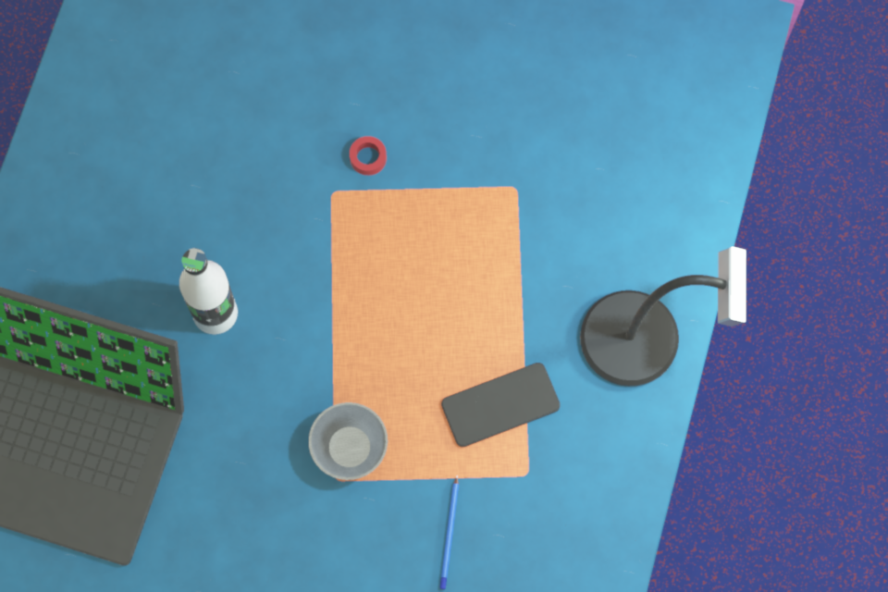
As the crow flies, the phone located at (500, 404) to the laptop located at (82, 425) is 0.5 metres.
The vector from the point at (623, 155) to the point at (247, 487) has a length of 0.7 metres.
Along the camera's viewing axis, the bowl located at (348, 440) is 2.5 metres out.
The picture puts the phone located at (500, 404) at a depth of 2.5 metres.
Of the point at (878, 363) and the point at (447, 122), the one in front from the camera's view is the point at (447, 122).
